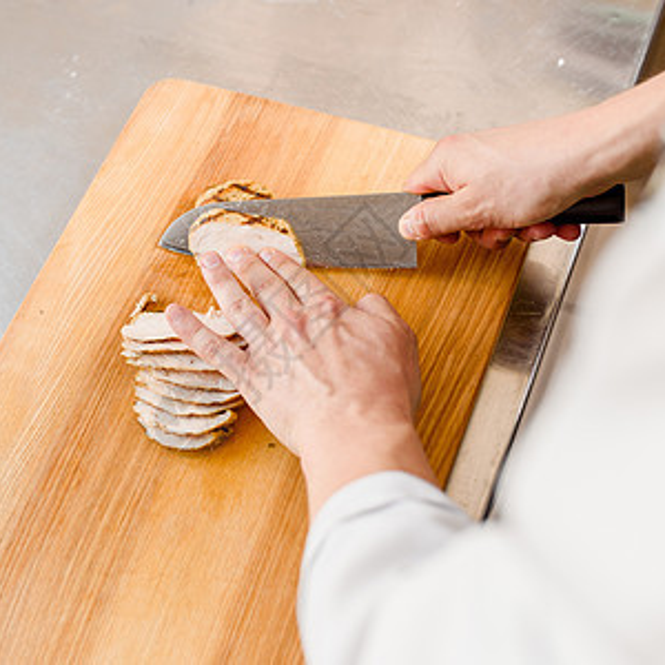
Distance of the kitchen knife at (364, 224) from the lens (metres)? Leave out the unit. 0.797
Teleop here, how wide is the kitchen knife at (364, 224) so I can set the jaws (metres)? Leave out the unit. 0.044
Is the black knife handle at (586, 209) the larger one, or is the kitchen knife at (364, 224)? kitchen knife
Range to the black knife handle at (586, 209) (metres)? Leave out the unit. 0.753
